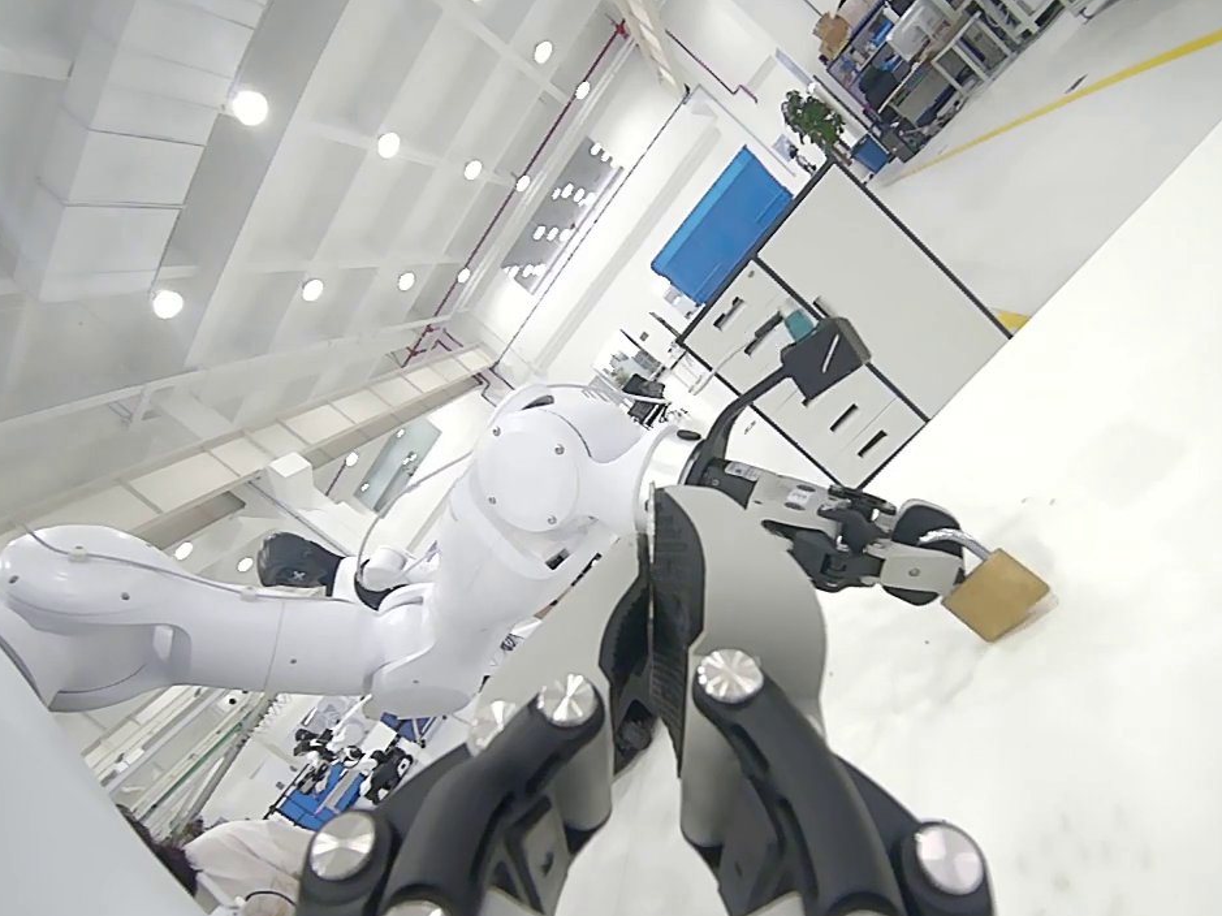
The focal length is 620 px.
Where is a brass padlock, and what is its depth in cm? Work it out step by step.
Pixel: (1000, 591)
Edges: (949, 609), (998, 550)
Span in the image = √((998 - 949)² + (609 - 550)²) = 77 px
Actual span ≈ 4.0 cm
Distance from the camera = focal length · actual span / span in the image = 620 · 4.0 / 77 = 32.2 cm
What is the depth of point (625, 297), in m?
6.02
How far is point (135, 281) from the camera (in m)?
3.72
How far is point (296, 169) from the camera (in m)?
4.20
